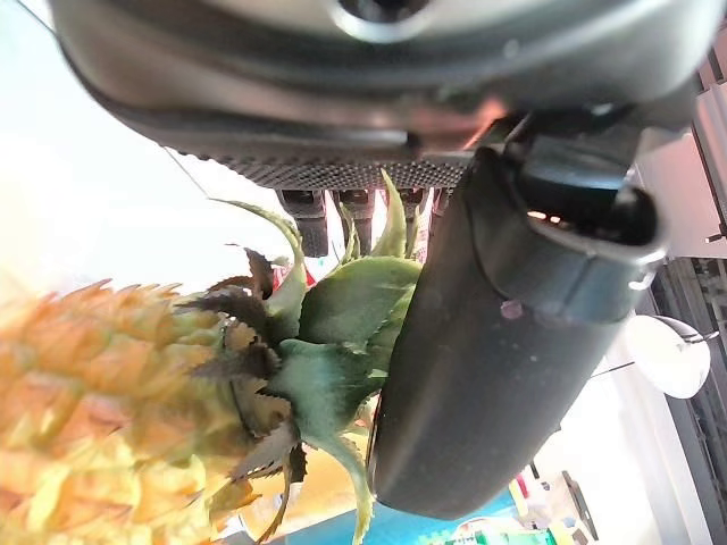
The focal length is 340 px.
As seen in the photo, which lies farther from the camera: point <514, 274> or point <57, 45>?
A: point <514, 274>
B: point <57, 45>
Answer:
B: point <57, 45>
What's the distance to point <331, 405> from the camera position?
A: 3.9 inches
B: 2.6 inches
Answer:
A: 3.9 inches
Work out how far point <211, 131> is from point <514, 274>.
A: 2.0 inches
B: 1.4 inches
Answer:
A: 2.0 inches
